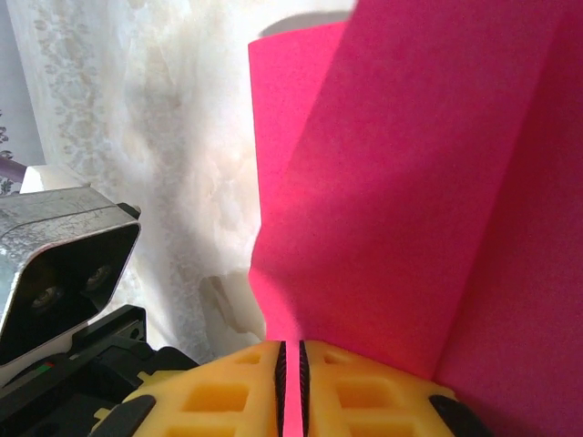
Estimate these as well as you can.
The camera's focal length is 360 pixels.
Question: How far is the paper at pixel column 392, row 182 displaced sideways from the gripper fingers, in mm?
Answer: Maybe 18mm right.

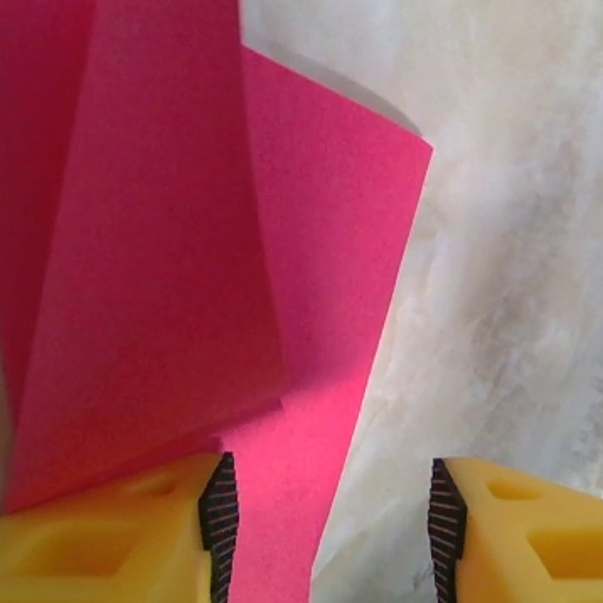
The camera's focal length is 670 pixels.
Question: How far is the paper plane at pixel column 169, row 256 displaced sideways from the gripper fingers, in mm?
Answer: Maybe 20mm left.

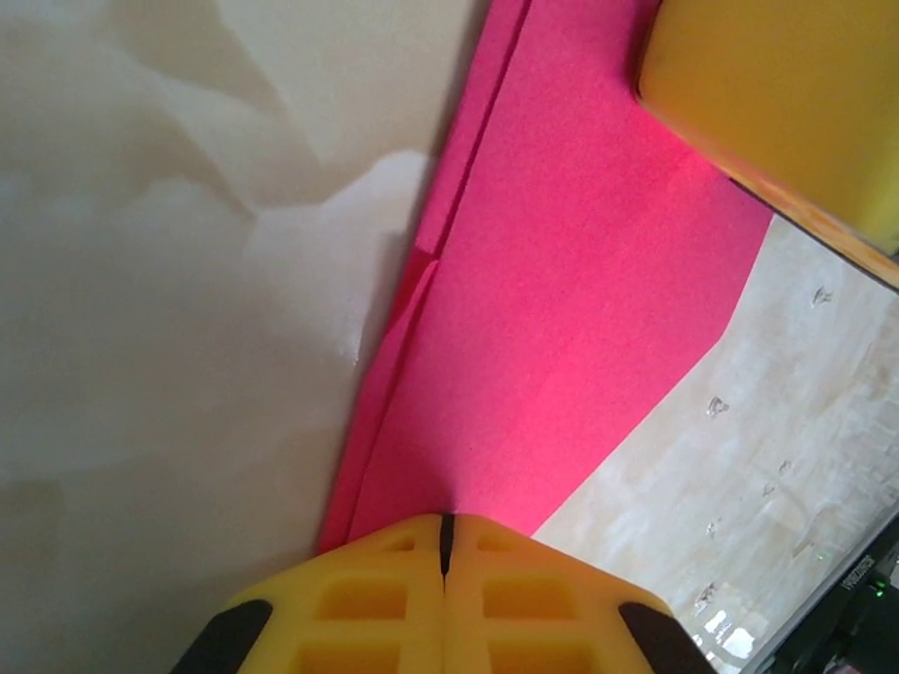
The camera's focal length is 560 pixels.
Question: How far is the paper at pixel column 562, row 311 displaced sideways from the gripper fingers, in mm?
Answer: Maybe 20mm right.

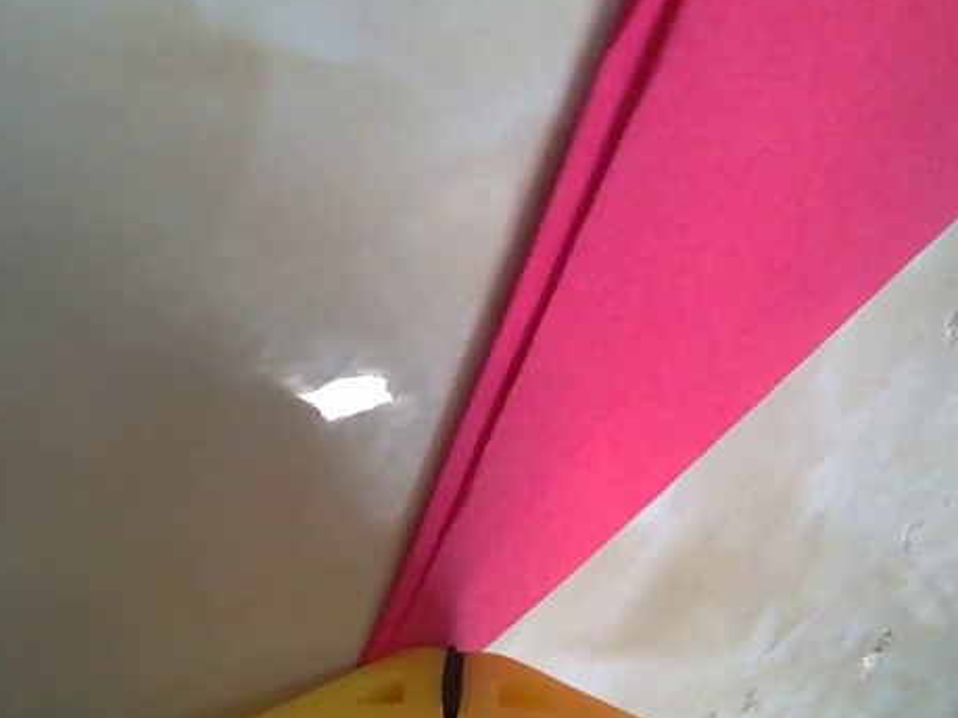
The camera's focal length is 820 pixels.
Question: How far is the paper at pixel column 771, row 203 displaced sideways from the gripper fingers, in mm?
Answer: Maybe 38mm right.

